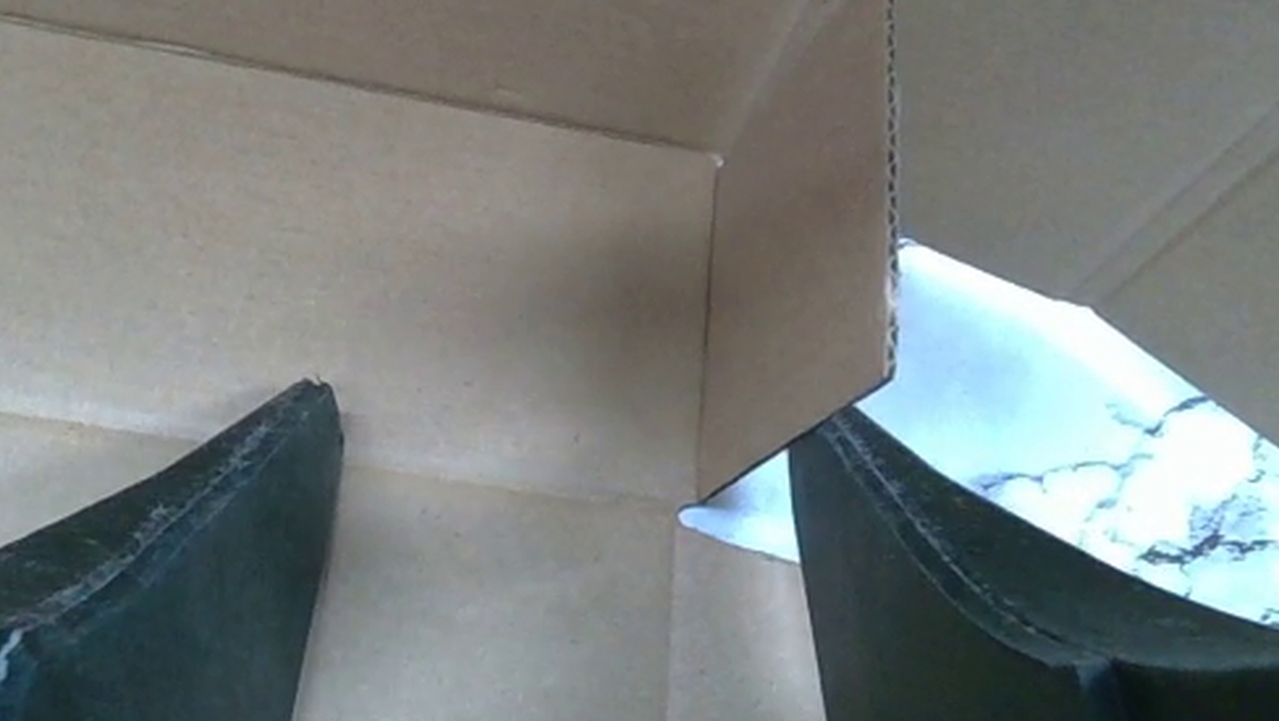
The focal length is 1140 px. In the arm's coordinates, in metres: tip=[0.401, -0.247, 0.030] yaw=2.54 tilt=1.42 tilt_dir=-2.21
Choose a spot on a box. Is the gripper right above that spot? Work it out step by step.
Box: at (182, 14)
Going straight down, the gripper lands at: (537, 449)
Gap right in the picture ≈ -0.059 m
Gap up in the picture ≈ 0.061 m
Picture right, in the arm's axes = (cos(yaw), sin(yaw)) = (cos(2.54), sin(2.54)) = (-0.824, 0.566)
Picture up, in the arm's axes = (-sin(yaw), cos(yaw)) = (-0.566, -0.824)
Move = gap right · picture right + gap up · picture up = -0.059 · (-0.824, 0.566) + 0.061 · (-0.566, -0.824) = (0.014, -0.084) m
Target = tip + move = (0.401, -0.247) + (0.014, -0.084) = (0.415, -0.331) m
Distance to move = √(0.014² + (-0.084)²) = 0.085 m
Lined up (within 0.02 m)? 0.085 ≥ 0.02, so no
